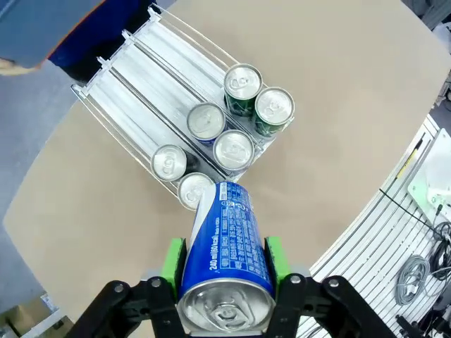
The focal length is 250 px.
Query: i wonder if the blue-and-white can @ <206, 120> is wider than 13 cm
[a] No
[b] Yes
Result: a
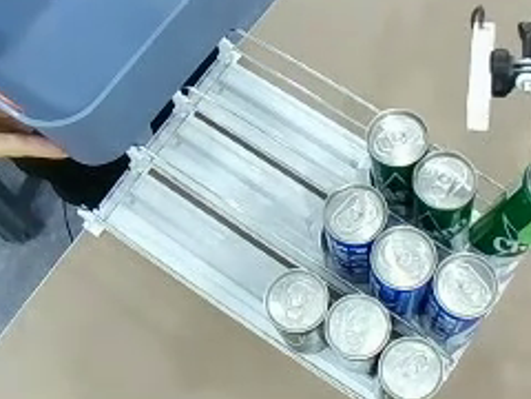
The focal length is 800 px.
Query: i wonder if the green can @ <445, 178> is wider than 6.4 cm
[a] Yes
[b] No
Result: b
